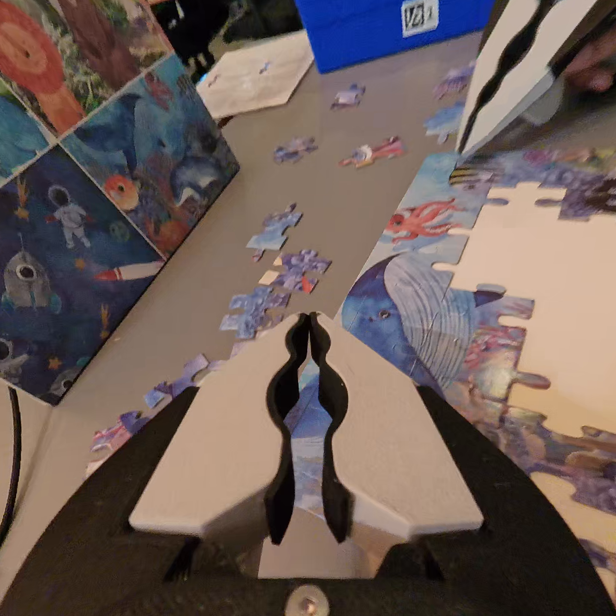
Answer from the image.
The spot at x=187, y=148 is farther from the camera than the spot at x=313, y=302 by 114 mm.
Going straight from the spot at x=142, y=98 to the spot at x=187, y=148 covers 50 mm.
Ranking the spot at x=576, y=500 and the spot at x=25, y=495 by depth, the farther comes out as the spot at x=25, y=495.
The camera sees the spot at x=266, y=299 at a depth of 272 mm.
By my estimate, the spot at x=160, y=230 is 341 mm from the camera.
Seen from the camera, the spot at x=142, y=98 lies at a depth of 337 mm.
Between the spot at x=160, y=230 and the spot at x=576, y=500, the distance is 342 mm.
